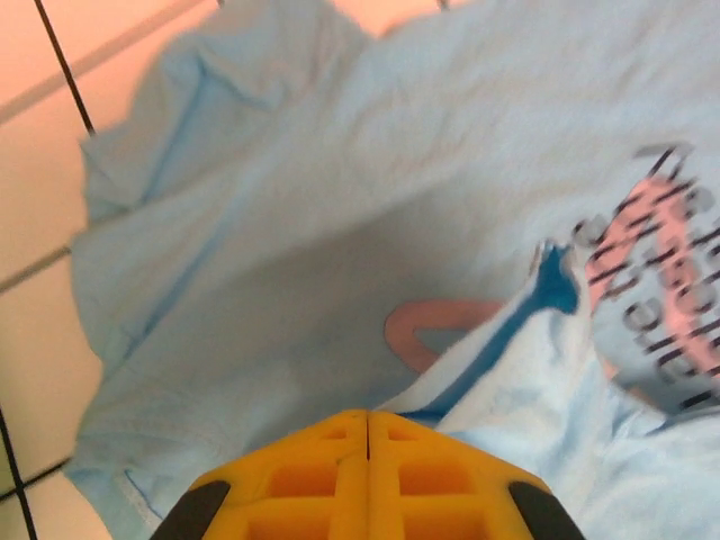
Operator: Camera-wise, point column 680, row 468 or point column 28, row 413, which is closer? Answer in JSON.
Robot: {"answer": "point column 680, row 468"}
Operator: Is point column 330, row 352 at a shallower depth than point column 99, row 250? Answer in JSON.
Robot: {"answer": true}
Operator: Depth comparison between point column 113, row 199 and point column 696, row 519: which is farther? Answer in JSON.
Robot: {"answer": "point column 113, row 199"}
Operator: Quick sanity check: point column 370, row 226 more than 30 cm out from the camera? Answer in JSON.
Robot: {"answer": false}
Operator: How much distance lies between point column 696, row 519 and point column 370, row 226, point to point in centimetres? Answer in JSON.
Robot: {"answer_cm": 16.9}
Operator: Could you work out the distance between point column 28, row 413 and point column 680, row 468 in centimetres? Answer in JSON.
Robot: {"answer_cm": 28.9}
